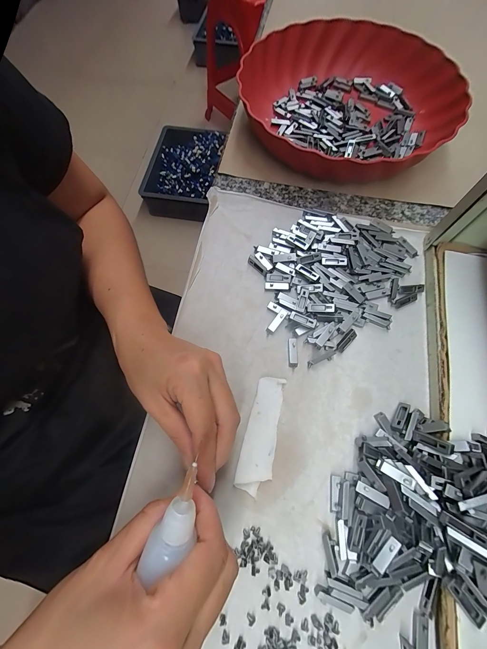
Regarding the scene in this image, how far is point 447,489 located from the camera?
173 millimetres

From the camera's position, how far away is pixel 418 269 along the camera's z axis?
0.268m

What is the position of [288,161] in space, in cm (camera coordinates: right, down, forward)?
(5.0, -18.0, 29.5)

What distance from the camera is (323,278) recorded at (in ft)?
0.850

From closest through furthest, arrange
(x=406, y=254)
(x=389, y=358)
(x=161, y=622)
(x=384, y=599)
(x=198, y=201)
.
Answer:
(x=161, y=622), (x=384, y=599), (x=389, y=358), (x=406, y=254), (x=198, y=201)

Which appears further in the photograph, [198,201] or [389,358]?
[198,201]

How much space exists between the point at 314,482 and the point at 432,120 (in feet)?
1.344

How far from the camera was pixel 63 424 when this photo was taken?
0.851ft

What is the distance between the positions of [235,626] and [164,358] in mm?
181

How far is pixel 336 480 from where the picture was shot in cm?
20.2

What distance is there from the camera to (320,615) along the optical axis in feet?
0.577

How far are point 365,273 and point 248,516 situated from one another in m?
0.232

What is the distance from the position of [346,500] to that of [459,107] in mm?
400

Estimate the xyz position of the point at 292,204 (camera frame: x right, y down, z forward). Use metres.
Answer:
(0.055, -0.135, 0.300)

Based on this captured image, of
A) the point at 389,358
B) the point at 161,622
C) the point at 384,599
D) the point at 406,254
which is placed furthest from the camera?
the point at 406,254

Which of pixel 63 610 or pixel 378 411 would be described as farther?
pixel 378 411

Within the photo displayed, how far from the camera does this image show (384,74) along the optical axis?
1.320 ft

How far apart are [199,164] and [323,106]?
2.952 ft

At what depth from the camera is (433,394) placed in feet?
0.713

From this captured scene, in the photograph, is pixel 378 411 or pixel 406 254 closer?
pixel 378 411

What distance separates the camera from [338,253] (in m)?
0.267

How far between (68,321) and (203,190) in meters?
1.070

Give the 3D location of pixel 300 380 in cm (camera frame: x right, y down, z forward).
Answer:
(5.0, 4.9, 23.3)
